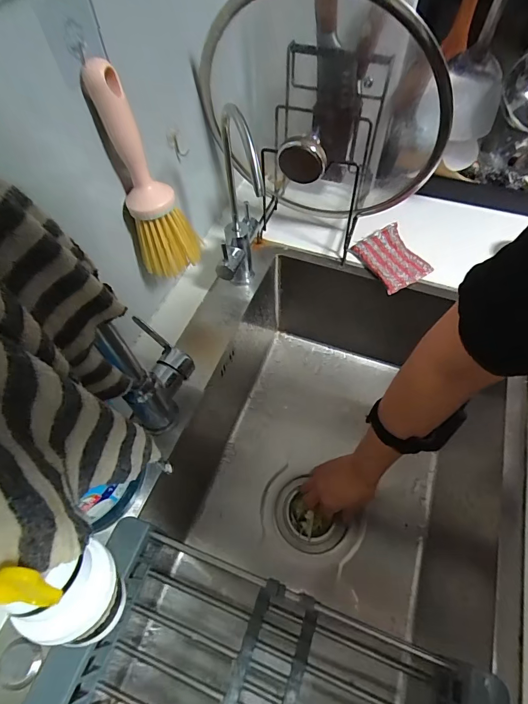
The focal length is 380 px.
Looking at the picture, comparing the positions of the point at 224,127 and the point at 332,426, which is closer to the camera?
the point at 224,127

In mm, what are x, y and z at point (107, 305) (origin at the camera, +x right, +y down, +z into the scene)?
(-94, -28, 228)

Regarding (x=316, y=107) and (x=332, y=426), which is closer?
(x=316, y=107)

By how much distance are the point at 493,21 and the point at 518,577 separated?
2.083 ft

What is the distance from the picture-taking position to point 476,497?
0.715 meters

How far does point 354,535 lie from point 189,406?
353mm

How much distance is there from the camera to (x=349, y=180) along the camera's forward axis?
0.666m

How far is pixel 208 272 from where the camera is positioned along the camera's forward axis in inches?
23.04

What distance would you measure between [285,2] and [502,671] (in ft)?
2.159

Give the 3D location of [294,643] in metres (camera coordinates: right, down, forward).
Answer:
(0.033, 0.312, 0.405)

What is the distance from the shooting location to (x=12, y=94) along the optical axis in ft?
1.049

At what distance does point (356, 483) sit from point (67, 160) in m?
0.506

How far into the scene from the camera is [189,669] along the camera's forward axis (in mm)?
483

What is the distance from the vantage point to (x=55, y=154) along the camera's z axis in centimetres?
37.1

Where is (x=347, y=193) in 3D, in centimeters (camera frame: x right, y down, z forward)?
(15.2, -28.7, 68.6)

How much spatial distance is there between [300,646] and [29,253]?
1.462ft

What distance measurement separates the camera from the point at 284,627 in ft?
1.350

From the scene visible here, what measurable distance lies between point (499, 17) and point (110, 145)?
0.497 m

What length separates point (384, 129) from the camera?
0.600 m

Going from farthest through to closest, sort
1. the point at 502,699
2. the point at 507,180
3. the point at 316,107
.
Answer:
the point at 507,180 → the point at 316,107 → the point at 502,699

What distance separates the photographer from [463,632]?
0.629 metres

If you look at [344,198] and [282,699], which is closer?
[282,699]

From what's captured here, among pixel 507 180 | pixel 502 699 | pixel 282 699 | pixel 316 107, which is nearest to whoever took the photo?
pixel 502 699
